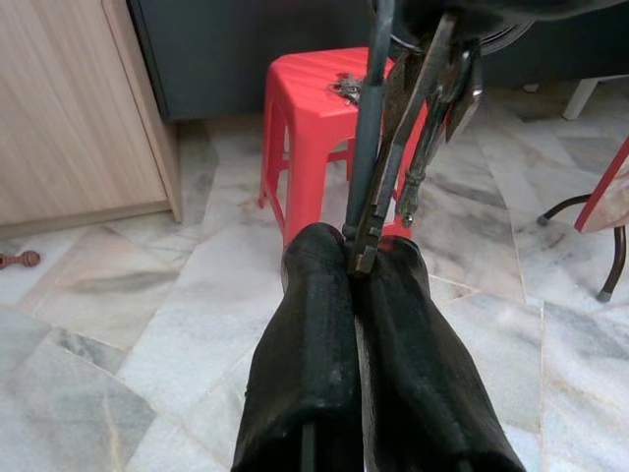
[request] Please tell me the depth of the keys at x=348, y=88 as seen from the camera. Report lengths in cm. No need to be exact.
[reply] Its depth is about 75 centimetres.
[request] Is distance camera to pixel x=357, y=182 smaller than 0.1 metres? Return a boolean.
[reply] true
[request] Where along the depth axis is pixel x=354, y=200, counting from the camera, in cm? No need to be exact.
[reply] It's roughly 8 centimetres from the lens.
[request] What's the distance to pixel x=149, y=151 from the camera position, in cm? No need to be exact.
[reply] About 94 centimetres.
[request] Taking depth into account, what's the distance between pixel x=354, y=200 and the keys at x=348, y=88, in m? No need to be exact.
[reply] About 0.72 metres, straight-line.
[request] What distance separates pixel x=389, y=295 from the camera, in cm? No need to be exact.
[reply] Approximately 7 centimetres.
